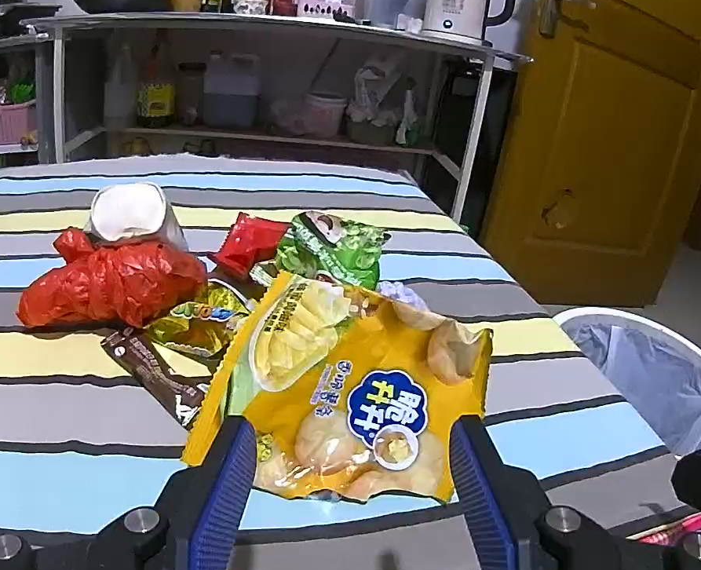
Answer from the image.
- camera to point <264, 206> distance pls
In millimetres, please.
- About 497 mm
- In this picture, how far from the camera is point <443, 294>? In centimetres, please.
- About 38.5 cm
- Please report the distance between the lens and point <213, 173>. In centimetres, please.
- About 56.4 cm
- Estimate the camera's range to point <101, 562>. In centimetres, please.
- About 6.2 cm
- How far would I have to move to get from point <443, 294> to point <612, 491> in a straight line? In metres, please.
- About 0.208 m
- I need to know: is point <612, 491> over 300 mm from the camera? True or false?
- False
